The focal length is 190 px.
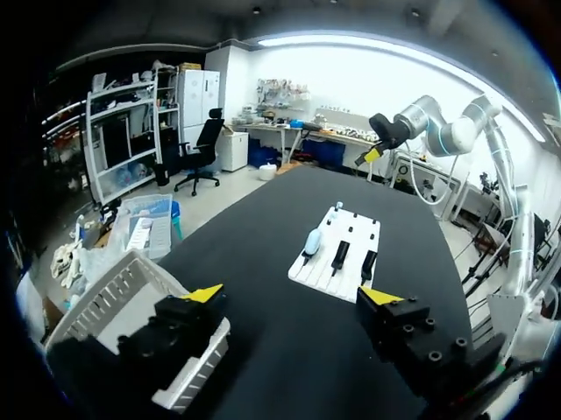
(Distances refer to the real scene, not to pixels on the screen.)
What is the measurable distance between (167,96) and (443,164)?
4.81m

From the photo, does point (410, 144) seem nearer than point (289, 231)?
No

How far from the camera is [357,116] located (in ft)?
8.53

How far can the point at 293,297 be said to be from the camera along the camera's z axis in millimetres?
299

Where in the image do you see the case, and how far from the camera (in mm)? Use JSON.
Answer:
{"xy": [313, 241], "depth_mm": 342}

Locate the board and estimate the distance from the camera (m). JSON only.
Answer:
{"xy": [337, 254], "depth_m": 0.357}

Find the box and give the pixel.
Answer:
[115,290]

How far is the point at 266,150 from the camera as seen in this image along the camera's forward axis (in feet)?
9.87

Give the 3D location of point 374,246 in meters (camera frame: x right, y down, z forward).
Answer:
(0.198, 0.063, 0.418)

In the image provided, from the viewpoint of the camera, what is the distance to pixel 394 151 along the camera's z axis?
228.1cm

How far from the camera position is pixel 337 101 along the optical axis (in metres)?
2.65

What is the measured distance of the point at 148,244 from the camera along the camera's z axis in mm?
498

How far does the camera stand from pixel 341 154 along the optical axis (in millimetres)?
2895

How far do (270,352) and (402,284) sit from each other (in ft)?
0.96

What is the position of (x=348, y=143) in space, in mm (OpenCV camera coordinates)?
(952, -1323, 2904)

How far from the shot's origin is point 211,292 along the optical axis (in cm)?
9.3

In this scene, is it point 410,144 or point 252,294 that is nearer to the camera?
point 252,294

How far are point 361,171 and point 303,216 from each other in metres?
2.91

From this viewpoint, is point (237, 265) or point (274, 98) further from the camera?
point (274, 98)

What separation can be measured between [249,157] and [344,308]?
3283 millimetres
